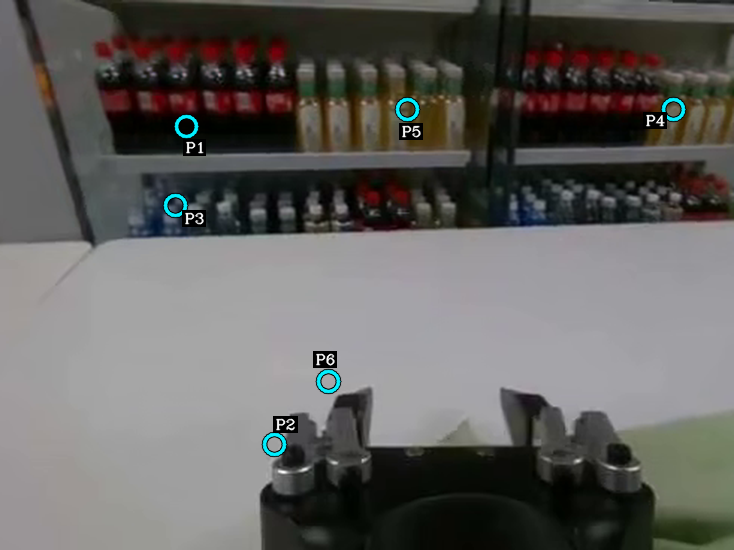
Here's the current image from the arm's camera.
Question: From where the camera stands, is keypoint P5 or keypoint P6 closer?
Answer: Keypoint P6

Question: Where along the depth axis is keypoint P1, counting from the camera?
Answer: Roughly 1.20 m

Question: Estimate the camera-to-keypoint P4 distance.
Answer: Roughly 1.29 m

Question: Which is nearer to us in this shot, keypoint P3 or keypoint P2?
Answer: Keypoint P2

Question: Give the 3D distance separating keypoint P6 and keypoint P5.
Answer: Roughly 1.01 m

